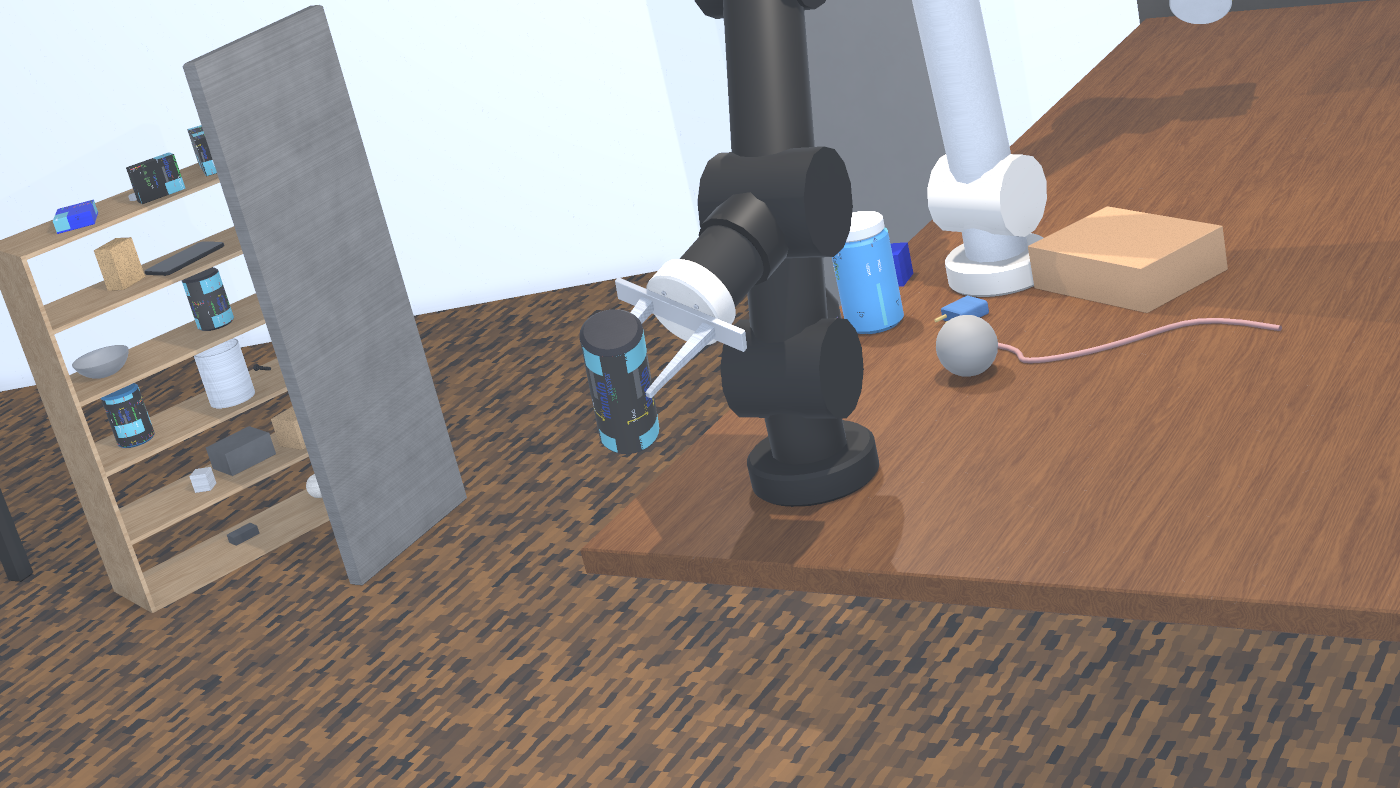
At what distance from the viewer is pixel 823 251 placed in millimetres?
1792

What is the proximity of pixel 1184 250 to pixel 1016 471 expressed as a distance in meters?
0.445

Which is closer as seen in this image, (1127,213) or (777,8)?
(777,8)

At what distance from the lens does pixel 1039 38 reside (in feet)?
15.779

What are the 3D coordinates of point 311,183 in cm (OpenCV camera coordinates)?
(-71.2, -38.6, 366.3)

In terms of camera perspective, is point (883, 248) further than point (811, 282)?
Yes

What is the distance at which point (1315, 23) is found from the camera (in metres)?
3.112

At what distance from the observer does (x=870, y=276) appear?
2.308 m

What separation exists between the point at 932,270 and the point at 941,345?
35.8cm

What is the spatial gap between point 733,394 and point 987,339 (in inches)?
12.97

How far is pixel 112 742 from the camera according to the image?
3461 mm

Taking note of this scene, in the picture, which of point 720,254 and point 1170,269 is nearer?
point 720,254

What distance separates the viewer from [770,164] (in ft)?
5.870

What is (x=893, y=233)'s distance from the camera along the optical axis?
4.086 metres

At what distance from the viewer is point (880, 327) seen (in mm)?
2332

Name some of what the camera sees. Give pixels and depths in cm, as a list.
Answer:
- ball (966, 345): 213.0 cm
- box (1128, 258): 223.5 cm

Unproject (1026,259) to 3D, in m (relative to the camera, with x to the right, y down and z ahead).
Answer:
(0.385, -0.158, 2.356)

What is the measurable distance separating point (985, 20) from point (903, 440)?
293.9cm
